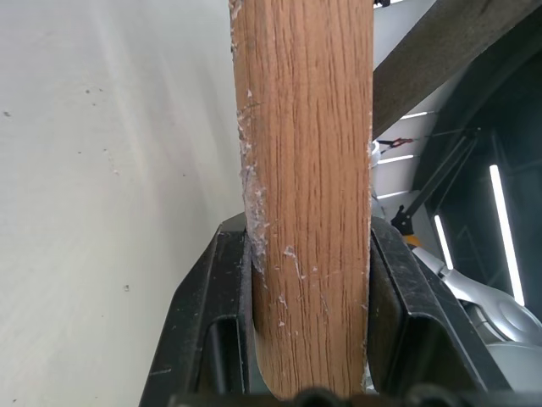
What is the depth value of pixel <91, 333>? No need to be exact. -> approx. 6 in
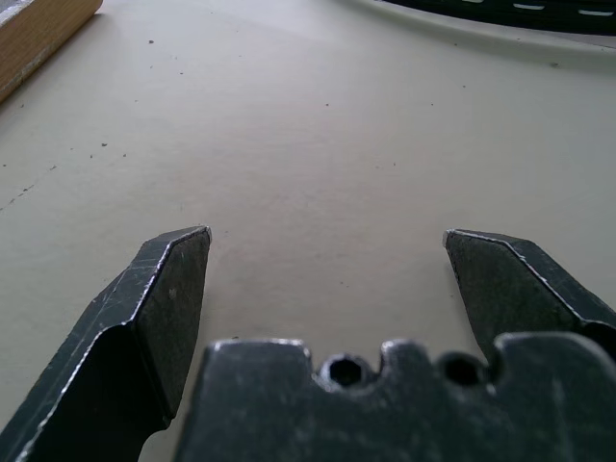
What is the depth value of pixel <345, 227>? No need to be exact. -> approx. 5 in
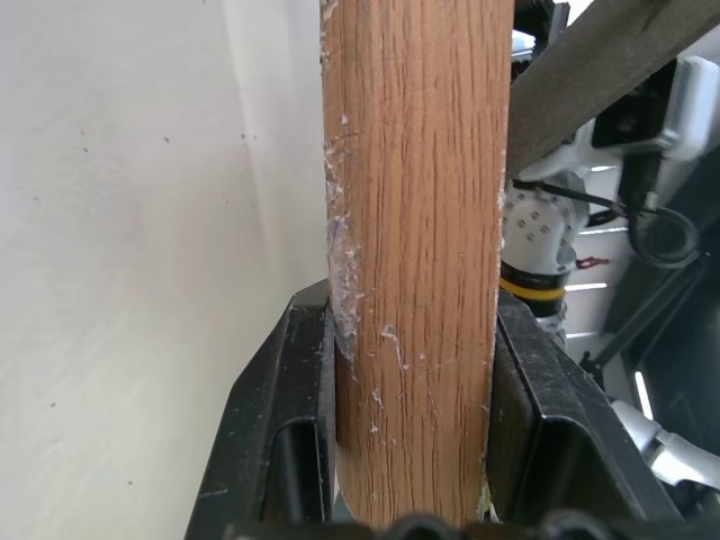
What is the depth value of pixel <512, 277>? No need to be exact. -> approx. 13 in
